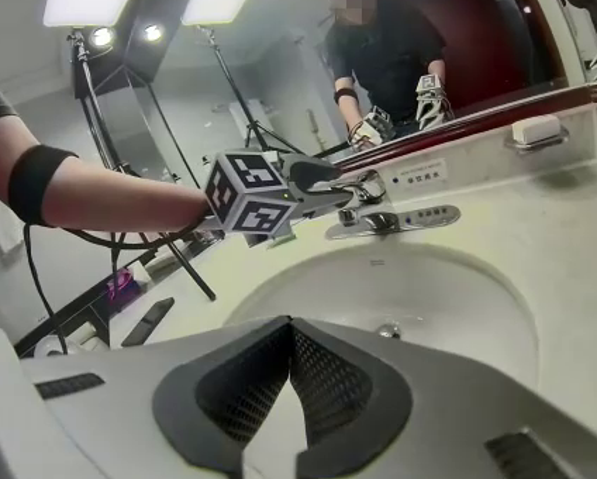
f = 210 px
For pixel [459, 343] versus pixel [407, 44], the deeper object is pixel [407, 44].
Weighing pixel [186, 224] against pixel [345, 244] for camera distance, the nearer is pixel [186, 224].
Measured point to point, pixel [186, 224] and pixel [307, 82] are seventy-eight inches apart.
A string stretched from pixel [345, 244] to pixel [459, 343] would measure ten inches.
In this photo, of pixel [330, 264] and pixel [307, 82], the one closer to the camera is pixel [330, 264].
